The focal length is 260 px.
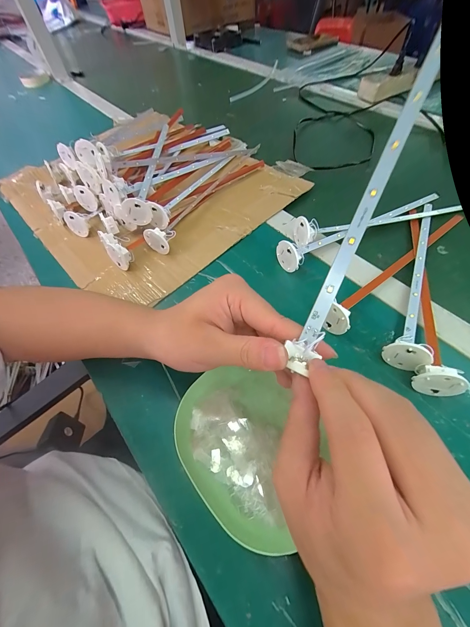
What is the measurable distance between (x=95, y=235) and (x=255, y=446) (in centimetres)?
37.2

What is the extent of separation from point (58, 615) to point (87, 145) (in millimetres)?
558

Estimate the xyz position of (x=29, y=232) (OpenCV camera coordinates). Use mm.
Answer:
(-329, -129, 413)

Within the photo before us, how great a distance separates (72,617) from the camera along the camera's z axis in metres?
0.227

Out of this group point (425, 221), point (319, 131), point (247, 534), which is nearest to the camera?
point (247, 534)

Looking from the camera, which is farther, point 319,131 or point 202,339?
point 319,131

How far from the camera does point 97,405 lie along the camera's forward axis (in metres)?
0.663

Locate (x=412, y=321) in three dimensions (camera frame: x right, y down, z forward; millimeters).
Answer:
(183, 8, 266)

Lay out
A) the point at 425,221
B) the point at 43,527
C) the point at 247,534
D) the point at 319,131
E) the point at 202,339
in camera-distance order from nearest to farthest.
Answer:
the point at 202,339
the point at 247,534
the point at 43,527
the point at 425,221
the point at 319,131

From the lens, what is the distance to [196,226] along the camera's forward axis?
0.387 metres

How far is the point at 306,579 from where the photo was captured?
189mm

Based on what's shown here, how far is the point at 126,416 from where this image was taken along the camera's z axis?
9.86 inches

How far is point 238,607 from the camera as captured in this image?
17.7 cm

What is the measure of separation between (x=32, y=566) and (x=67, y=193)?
47.2cm

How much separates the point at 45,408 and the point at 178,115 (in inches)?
24.70

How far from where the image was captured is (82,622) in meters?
0.227

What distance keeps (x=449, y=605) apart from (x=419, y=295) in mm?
251

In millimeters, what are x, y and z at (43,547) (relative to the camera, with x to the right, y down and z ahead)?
(-198, 241, 266)

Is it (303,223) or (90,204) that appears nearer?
(303,223)

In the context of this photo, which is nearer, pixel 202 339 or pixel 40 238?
pixel 202 339

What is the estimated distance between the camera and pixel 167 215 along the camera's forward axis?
0.353 m

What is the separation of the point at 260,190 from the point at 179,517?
43.3cm

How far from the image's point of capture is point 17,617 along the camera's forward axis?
20.4 centimetres
